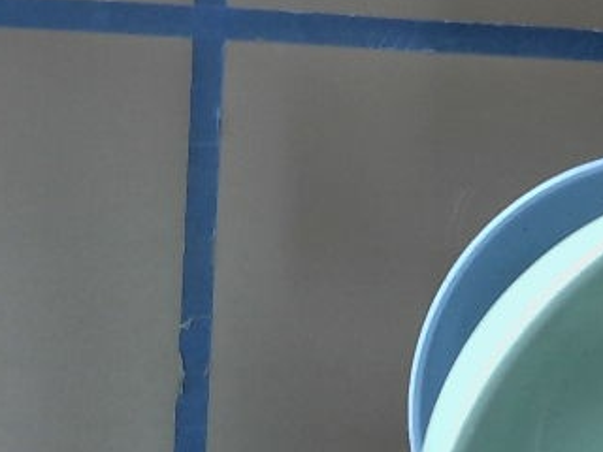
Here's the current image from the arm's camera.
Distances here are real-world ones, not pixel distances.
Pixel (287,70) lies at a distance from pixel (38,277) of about 10.7 cm.
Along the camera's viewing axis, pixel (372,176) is 28.5 cm out.
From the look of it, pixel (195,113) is 28.3 cm from the camera.
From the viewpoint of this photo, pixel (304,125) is 28.5 cm away.
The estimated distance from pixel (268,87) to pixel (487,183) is 7.7 cm.
